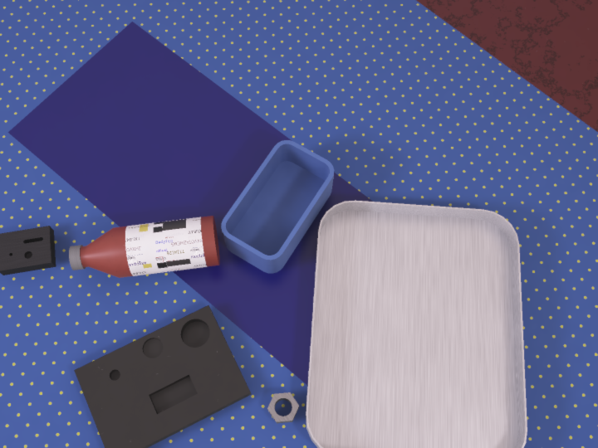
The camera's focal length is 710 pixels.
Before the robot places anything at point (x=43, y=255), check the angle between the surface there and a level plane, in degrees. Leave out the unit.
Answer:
0
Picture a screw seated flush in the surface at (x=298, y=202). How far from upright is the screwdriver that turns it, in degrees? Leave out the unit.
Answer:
0
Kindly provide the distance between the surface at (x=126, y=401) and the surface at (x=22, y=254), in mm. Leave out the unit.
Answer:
231
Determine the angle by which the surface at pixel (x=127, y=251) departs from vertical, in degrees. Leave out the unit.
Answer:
69
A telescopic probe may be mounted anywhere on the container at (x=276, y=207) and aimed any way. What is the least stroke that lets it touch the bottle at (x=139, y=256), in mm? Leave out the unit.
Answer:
9
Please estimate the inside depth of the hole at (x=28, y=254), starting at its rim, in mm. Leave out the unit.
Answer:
6
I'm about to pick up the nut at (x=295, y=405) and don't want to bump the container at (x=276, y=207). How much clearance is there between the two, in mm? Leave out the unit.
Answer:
152
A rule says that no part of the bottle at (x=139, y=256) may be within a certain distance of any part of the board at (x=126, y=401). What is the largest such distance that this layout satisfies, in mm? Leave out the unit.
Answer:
47
